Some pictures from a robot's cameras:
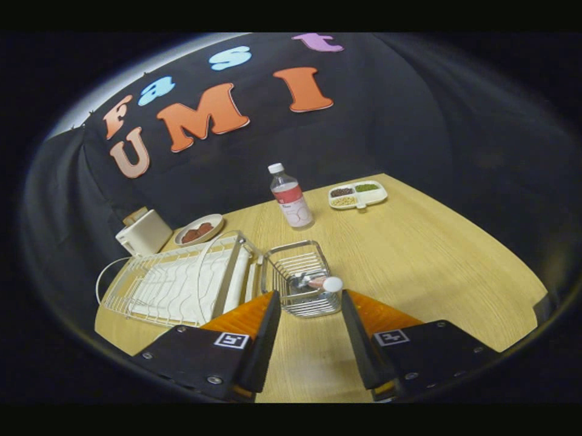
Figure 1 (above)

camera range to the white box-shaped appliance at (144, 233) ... 56.7 centimetres.
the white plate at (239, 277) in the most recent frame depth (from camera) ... 34.5 centimetres.
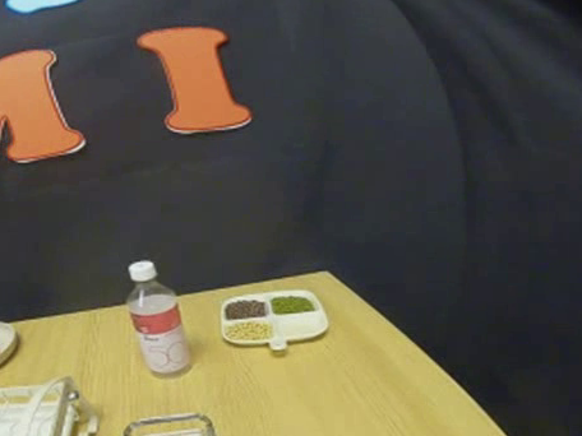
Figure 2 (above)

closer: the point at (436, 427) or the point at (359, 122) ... The point at (436, 427).
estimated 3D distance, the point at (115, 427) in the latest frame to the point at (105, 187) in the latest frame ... 46.6 centimetres.
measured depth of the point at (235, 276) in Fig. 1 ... 36.2 centimetres.
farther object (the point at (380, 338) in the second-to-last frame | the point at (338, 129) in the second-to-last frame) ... The point at (338, 129) in the second-to-last frame.
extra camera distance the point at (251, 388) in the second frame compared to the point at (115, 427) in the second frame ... 8.7 centimetres.
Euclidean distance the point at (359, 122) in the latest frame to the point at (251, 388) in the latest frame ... 57.3 centimetres.
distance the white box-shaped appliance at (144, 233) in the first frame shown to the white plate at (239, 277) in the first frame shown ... 48.7 centimetres.
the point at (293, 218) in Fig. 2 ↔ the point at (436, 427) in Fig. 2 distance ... 48.7 centimetres.
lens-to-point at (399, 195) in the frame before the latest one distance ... 47.4 centimetres.
